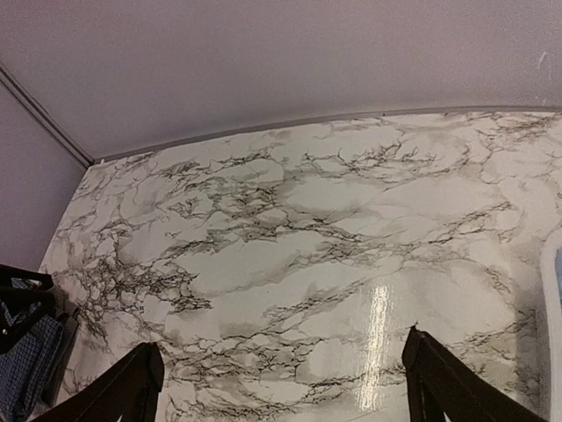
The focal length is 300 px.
camera-to-surface at [71, 73] distance	51.8 cm.
the surface at [444, 279] or the surface at [179, 87] in front	The surface at [444, 279].
closer: the surface at [179, 210] or the surface at [438, 83]	The surface at [438, 83].
range the surface at [179, 87] to the surface at [71, 73]	27.7 cm.
d(the surface at [91, 89], the surface at [444, 279])	72.9 cm.
